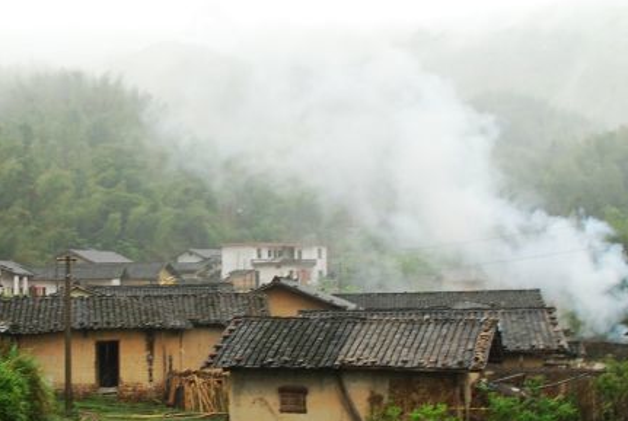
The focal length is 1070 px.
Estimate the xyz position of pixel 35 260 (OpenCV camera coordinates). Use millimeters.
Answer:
(-18660, 3316, 70060)

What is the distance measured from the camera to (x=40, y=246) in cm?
7177

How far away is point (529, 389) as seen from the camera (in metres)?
20.1

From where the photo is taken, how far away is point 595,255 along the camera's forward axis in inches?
1934

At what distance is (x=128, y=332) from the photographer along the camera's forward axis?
1259 inches

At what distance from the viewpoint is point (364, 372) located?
71.2 feet

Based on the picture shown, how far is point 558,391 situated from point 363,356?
4.18 m

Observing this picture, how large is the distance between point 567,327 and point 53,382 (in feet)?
70.2

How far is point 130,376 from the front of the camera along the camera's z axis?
32.0 m

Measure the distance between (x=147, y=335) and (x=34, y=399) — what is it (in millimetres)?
9521

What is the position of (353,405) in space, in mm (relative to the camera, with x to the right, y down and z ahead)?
(779, 3967, 21778)

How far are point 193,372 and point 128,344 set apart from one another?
9.62ft

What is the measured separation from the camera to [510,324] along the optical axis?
3191cm

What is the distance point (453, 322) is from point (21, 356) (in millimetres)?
9618

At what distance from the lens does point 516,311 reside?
3275 cm

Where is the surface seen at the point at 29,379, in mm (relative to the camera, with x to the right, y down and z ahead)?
(-6214, 3707, 22764)

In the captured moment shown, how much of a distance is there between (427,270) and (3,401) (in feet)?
170

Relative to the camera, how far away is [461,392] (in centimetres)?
2097
